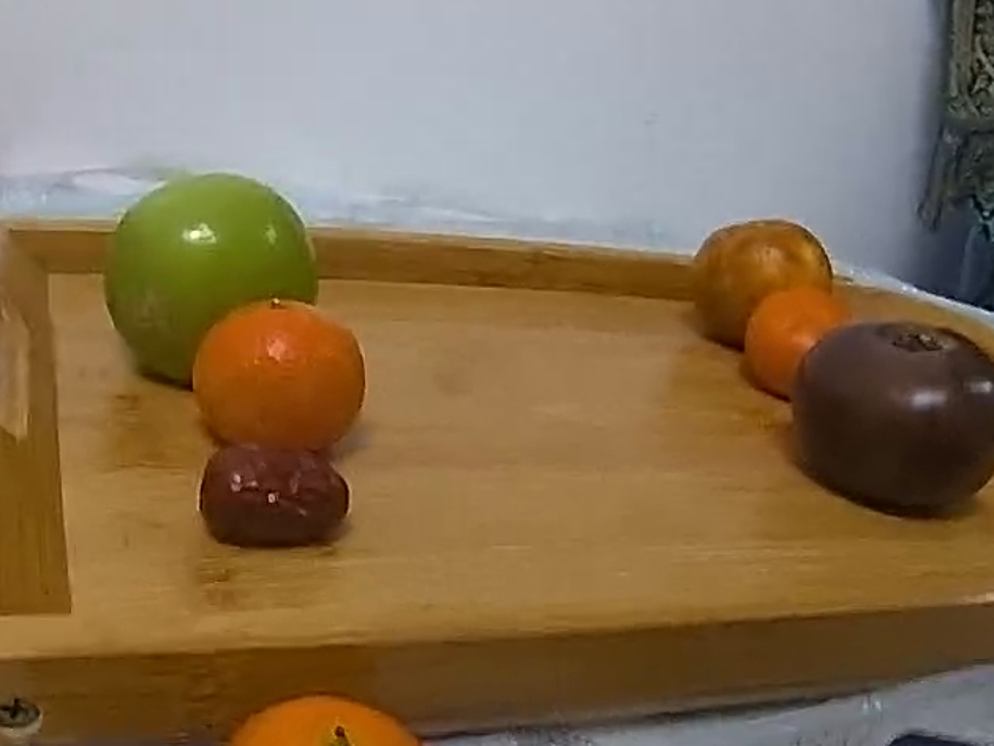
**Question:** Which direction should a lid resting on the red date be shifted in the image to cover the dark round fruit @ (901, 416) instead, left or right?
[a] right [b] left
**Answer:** a

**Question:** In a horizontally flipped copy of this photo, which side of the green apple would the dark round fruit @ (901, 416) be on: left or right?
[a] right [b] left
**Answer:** b

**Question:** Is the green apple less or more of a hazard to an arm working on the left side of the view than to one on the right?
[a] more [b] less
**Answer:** a

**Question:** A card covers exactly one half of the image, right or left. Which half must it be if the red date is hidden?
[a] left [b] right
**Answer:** a

